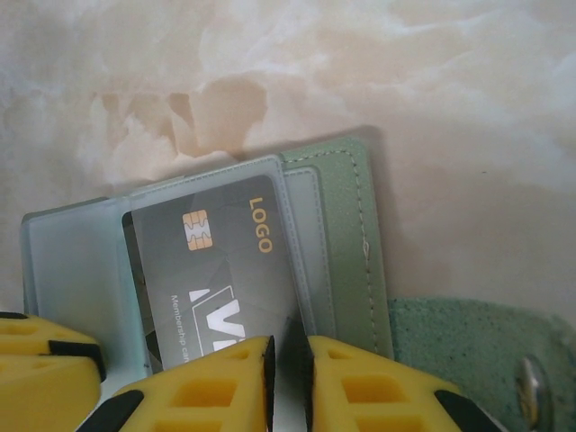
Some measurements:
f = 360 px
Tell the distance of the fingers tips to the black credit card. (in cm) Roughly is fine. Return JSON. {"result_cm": 3}
